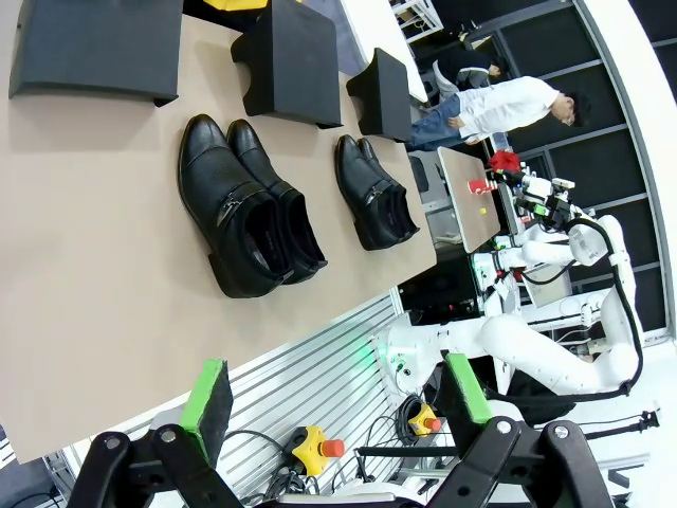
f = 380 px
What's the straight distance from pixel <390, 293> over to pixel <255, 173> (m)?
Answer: about 0.756 m
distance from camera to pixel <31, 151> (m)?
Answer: about 0.317 m
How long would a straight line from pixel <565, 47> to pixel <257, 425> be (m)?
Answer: about 5.017 m
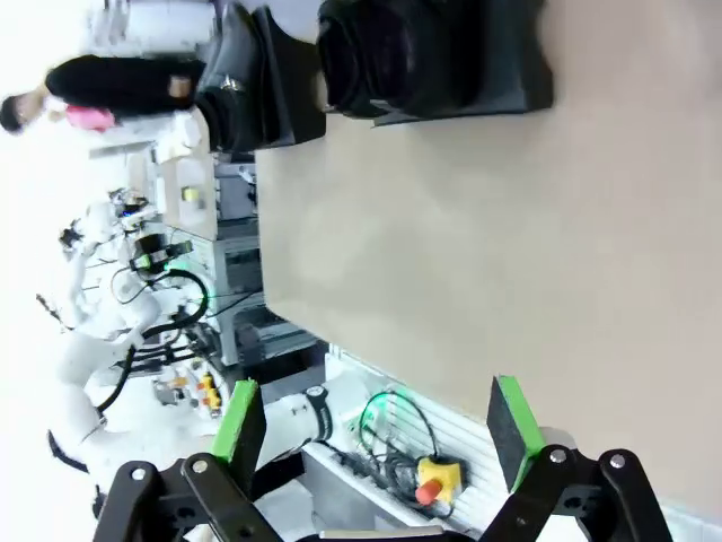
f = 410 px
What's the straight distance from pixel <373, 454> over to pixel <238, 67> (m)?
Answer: about 0.837 m
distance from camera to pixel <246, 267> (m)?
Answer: about 2.334 m
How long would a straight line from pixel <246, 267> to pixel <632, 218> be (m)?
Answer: about 2.218 m
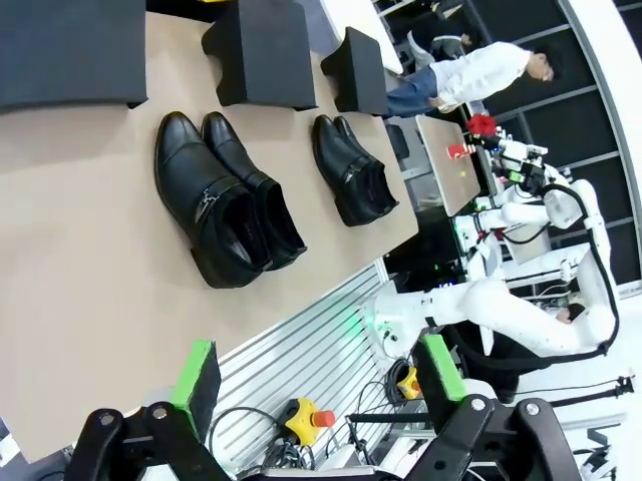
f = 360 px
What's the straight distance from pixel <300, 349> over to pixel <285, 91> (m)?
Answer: about 0.567 m
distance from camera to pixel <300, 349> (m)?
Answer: about 0.831 m
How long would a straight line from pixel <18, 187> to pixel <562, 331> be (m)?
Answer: about 1.130 m
